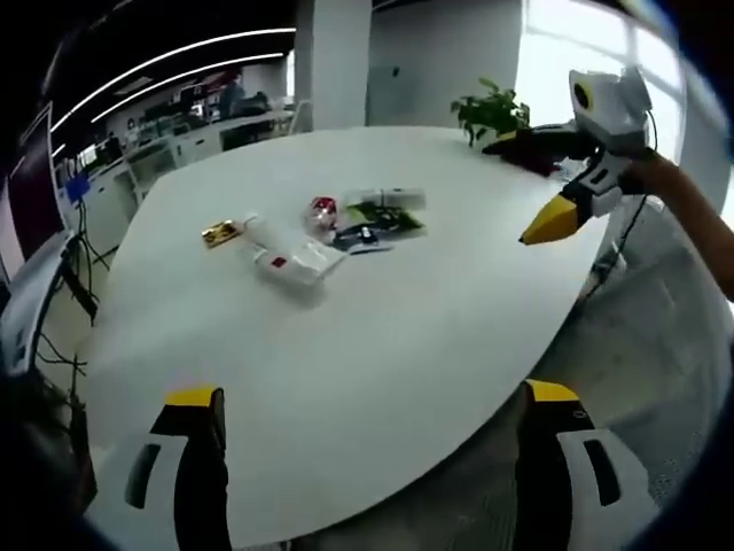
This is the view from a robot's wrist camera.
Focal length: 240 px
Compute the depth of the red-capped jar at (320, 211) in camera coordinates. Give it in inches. about 13.9 inches
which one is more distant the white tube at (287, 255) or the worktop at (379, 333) the white tube
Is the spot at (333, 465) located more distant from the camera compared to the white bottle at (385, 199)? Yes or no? no
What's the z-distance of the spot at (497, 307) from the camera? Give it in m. about 0.266 metres
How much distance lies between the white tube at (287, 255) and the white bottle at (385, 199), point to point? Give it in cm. about 21.1 centimetres
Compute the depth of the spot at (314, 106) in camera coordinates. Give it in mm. about 2242 millimetres
